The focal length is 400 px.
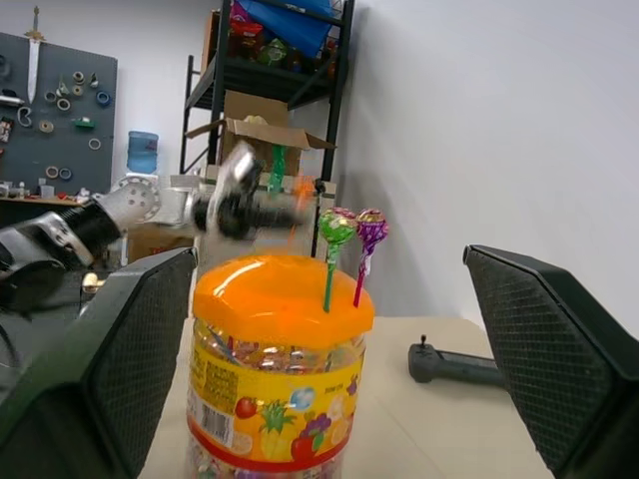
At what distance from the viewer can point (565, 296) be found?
0.223ft

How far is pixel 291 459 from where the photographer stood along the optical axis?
295 mm

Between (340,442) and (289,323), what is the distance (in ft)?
0.401

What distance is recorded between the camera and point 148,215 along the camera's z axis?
43.7 cm

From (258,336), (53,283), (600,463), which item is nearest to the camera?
(600,463)

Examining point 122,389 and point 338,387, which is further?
point 338,387

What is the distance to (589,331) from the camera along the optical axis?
0.061 m

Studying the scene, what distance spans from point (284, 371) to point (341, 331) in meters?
0.051

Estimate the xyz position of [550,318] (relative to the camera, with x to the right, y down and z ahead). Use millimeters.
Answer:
(41, 14, 68)

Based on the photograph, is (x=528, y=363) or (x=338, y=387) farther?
(x=338, y=387)

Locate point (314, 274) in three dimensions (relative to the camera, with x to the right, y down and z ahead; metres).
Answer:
(0.000, 0.030, 0.324)

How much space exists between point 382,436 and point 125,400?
0.468 meters

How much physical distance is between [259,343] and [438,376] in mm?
429

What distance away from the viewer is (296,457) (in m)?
0.297

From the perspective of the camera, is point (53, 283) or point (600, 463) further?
point (53, 283)

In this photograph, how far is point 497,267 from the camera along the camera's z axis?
0.284 feet

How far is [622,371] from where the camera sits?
55mm

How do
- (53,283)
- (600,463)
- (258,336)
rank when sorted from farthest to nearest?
(53,283) → (258,336) → (600,463)

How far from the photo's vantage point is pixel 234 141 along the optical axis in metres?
1.157

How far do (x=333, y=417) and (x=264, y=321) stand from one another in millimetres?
100

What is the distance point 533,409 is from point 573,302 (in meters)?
0.022

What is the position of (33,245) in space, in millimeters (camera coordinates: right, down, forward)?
(-266, 7, 369)

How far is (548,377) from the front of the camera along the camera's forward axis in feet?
0.224
